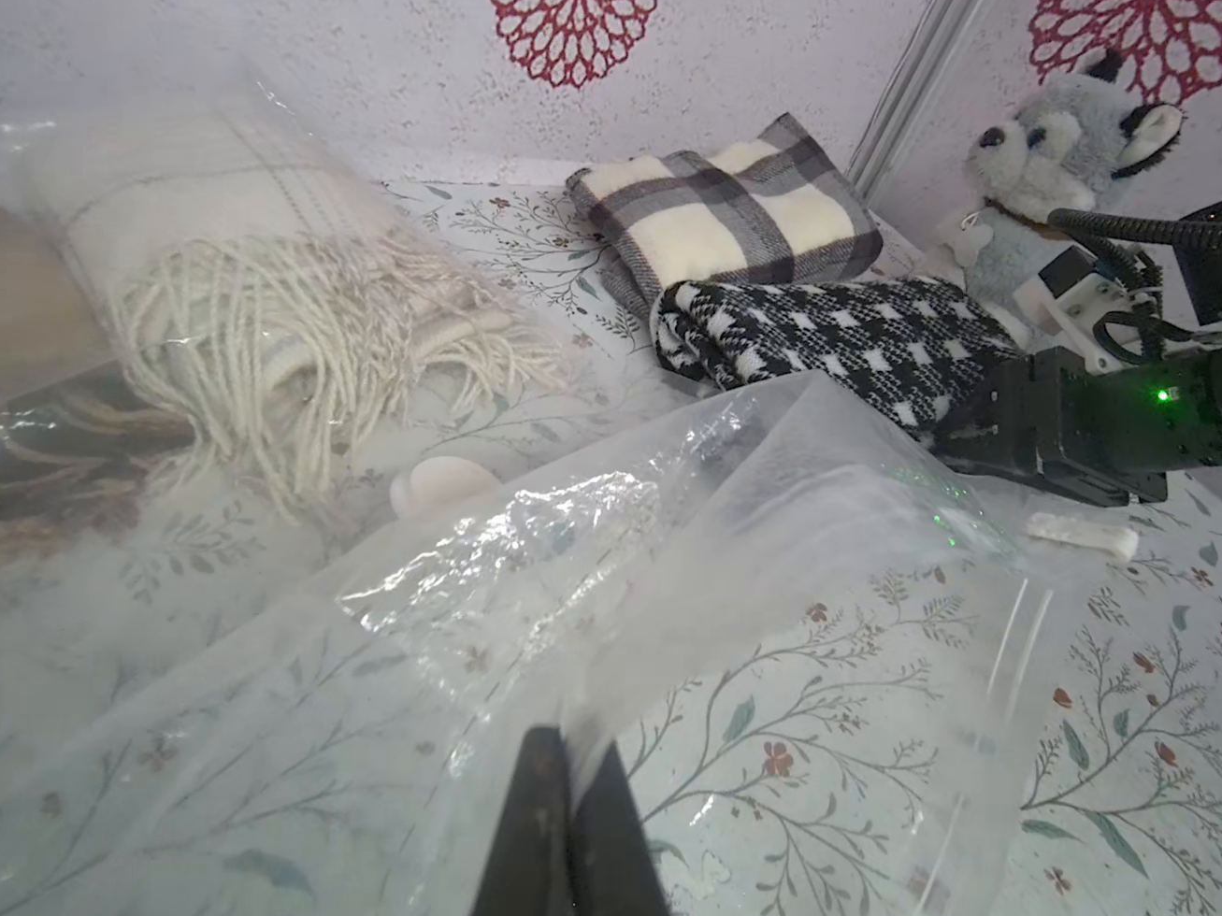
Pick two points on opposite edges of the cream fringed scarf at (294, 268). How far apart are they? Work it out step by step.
Actual size: about 17.5 cm
Endpoints: (166, 407), (371, 187)
Size in pixels = sqrt((371 - 166)^2 + (407 - 187)^2) = 301 px
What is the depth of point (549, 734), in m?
0.09
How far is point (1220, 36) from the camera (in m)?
0.53
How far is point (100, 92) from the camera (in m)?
0.47
